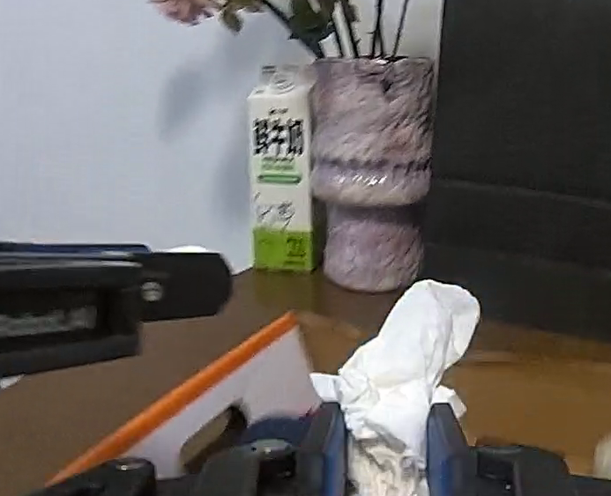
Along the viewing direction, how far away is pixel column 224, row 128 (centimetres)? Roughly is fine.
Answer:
89 centimetres
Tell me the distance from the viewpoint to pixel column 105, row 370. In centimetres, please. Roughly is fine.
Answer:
53 centimetres
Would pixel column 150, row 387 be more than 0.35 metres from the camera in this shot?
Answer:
yes
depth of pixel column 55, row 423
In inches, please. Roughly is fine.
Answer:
18 inches
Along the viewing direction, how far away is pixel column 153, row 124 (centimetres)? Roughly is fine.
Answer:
97 centimetres
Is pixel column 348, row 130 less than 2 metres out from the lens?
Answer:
yes
